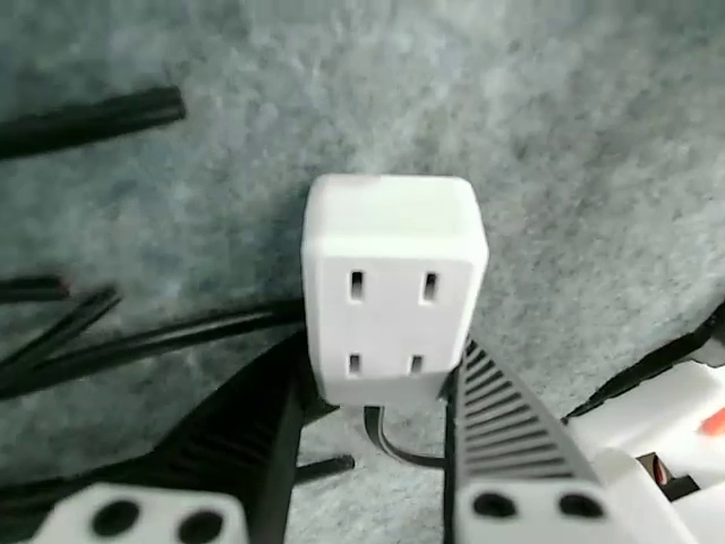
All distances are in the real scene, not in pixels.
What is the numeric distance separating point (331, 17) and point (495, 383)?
74mm

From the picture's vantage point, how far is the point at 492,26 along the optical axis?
84mm

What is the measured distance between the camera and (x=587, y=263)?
138 millimetres

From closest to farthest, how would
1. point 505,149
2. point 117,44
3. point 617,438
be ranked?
1. point 117,44
2. point 505,149
3. point 617,438

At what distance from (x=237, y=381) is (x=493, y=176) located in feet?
0.223

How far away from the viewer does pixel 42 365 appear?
3.93 inches

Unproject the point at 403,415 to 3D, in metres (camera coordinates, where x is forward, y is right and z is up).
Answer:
(0.167, 0.014, -0.047)

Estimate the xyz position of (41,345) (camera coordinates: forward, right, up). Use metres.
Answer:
(0.096, -0.060, -0.014)

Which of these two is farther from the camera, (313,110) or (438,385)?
(438,385)

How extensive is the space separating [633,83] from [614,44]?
0.037 ft

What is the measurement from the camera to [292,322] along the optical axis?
114 millimetres

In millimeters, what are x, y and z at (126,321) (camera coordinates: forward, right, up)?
(103, -47, -10)

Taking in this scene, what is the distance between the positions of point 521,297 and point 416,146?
6.3 centimetres

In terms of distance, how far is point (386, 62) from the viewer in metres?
0.083

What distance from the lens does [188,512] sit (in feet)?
0.237

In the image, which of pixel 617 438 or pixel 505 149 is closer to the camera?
pixel 505 149

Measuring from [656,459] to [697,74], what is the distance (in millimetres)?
167

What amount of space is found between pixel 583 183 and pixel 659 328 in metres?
0.090

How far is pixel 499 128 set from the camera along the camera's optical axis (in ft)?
0.323

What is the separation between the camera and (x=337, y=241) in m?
0.084

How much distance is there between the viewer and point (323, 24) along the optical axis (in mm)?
76

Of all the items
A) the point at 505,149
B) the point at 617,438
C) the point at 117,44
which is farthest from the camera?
the point at 617,438

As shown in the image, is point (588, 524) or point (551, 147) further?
point (551, 147)
